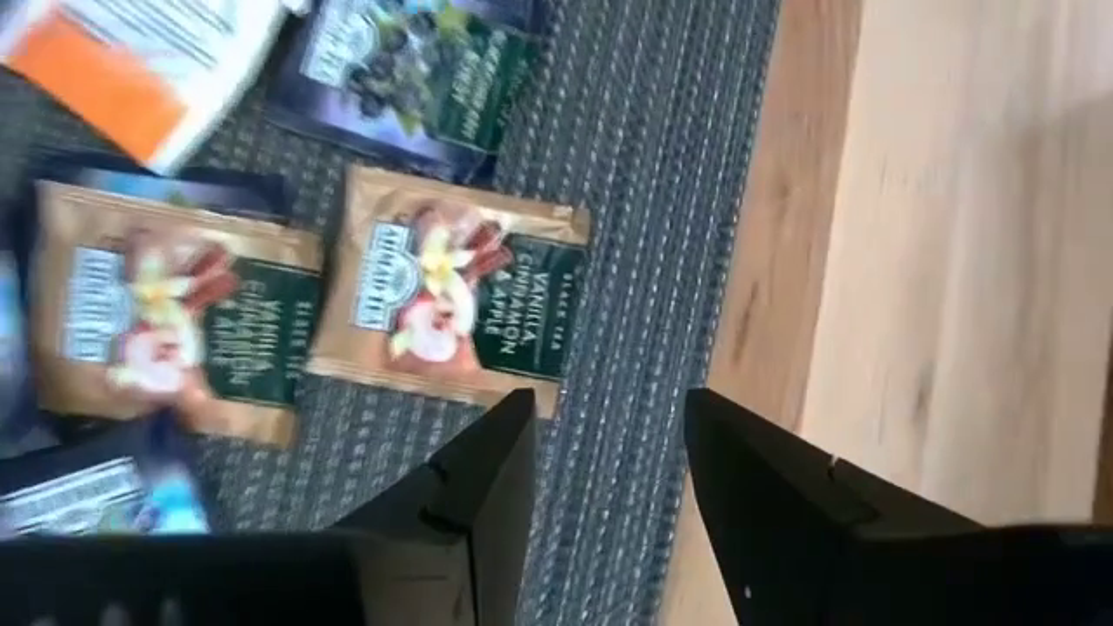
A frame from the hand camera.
Is the breadth of the tan sachet at (x=449, y=310) smaller than 10 cm?
1) Yes
2) No
1) Yes
What depth would a depth sensor at the camera report for the tan sachet at (x=449, y=310)?
1) 50.6 cm
2) 17.8 cm
3) 30.0 cm
2) 17.8 cm
Estimate depth: the dark tea packet at (x=404, y=75).
1) 18.3 cm
2) 6.9 cm
3) 11.2 cm
1) 18.3 cm
What's the as-the-crow-flies distance from the tan sachet at (x=449, y=310) to the dark tea packet at (x=404, y=75)?
1) 4.9 cm
2) 7.8 cm
3) 12.5 cm
2) 7.8 cm
